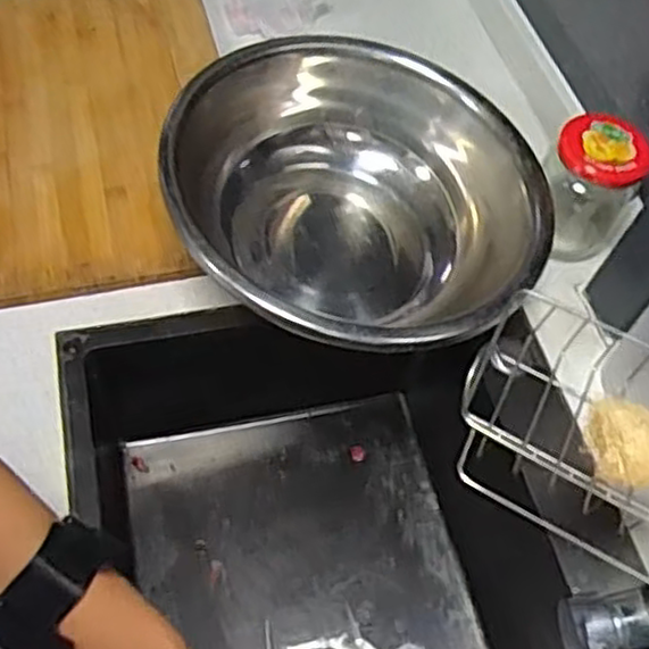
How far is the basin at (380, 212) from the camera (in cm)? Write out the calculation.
Edges: (161, 192), (550, 192)
Physical span ≈ 35.9 cm
Apparent span = 550 - 161 = 389 px
Focal length ≈ 800 px
Depth = focal length · physical span / apparent span = 800 · 35.9 / 389 = 73.8 cm
